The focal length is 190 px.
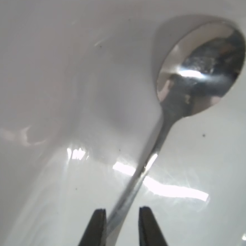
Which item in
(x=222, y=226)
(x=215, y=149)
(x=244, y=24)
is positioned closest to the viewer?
(x=244, y=24)

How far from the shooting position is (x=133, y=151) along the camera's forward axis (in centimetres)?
11.5

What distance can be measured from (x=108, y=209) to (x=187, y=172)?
0.058 m

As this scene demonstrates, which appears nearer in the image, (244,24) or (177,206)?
(244,24)

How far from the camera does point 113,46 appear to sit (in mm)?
95

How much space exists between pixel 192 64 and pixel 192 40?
1.1cm

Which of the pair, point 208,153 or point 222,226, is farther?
point 222,226

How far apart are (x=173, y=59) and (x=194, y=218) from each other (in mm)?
103

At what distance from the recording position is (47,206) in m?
0.132

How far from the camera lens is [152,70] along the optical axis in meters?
0.099

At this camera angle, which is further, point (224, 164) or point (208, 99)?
point (224, 164)

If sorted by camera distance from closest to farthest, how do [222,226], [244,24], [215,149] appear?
1. [244,24]
2. [215,149]
3. [222,226]

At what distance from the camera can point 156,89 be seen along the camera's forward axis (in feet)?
0.327

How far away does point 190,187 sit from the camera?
0.406 feet

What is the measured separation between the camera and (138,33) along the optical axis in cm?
9.2

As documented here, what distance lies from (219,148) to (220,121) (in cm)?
1.6

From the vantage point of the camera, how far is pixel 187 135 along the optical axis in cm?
11.1

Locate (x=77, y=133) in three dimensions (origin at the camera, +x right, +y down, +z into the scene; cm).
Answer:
(-2.7, 0.6, 11.2)

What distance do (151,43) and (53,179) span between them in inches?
3.81

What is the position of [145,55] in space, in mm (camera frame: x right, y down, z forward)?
(12, -33, 96)

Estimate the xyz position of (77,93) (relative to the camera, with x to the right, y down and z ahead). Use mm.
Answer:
(-25, -16, 104)

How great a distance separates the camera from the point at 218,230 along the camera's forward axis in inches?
5.41
